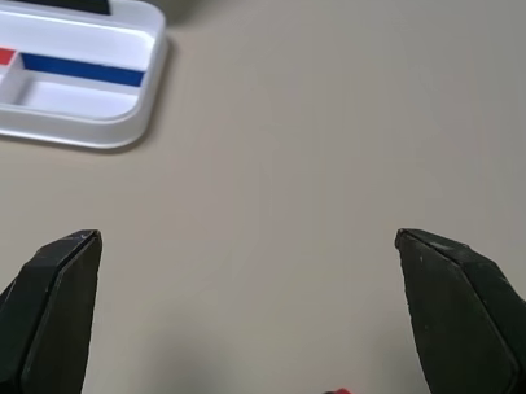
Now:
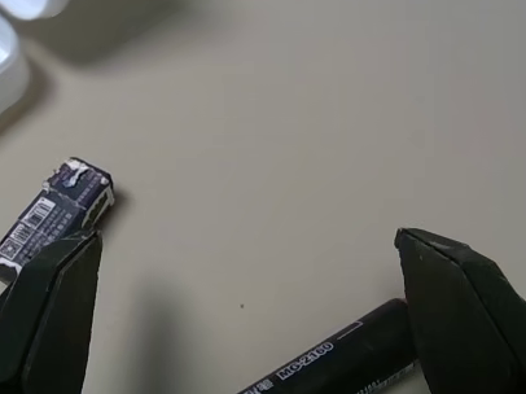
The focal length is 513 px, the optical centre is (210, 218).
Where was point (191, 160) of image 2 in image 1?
[142, 269]
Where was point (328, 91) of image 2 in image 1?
[264, 201]
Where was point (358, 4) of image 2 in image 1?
[287, 123]
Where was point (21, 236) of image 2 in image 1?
out of view
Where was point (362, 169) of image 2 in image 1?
[295, 270]
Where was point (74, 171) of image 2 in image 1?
hidden
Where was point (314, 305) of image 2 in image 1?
out of view
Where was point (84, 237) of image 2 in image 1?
on the gripper
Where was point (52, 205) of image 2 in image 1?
hidden
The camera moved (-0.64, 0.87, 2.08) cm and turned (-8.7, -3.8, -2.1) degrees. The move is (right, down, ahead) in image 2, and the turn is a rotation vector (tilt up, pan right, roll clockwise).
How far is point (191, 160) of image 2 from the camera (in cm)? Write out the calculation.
Match in image 1: (142, 269)
Lens distortion: small
With the camera's turn undone = (142, 269) rotated by (8.7, 3.8, 2.1) degrees = (176, 189)
Parallax in y = 189 - 160 = 29 px
Pixels from centre = 189 - 218 = -29 px
Depth = (focal length · move down - pixels from centre · move ahead) / parallax = (513 · 0.87 - (-29) · 2.08) / 29 = (446.31 - (-60.32)) / 29 = 506.63 / 29 = 17.5 cm
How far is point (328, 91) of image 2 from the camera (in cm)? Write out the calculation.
Match in image 1: (264, 201)
Lens distortion: small
With the camera's turn undone = (264, 201) rotated by (8.7, 3.8, 2.1) degrees = (302, 124)
Parallax in y = 124 - 91 = 33 px
Pixels from centre = 124 - 218 = -94 px
Depth = (focal length · move down - pixels from centre · move ahead) / parallax = (513 · 0.87 - (-94) · 2.08) / 33 = (446.31 - (-195.52)) / 33 = 641.83 / 33 = 19.4 cm
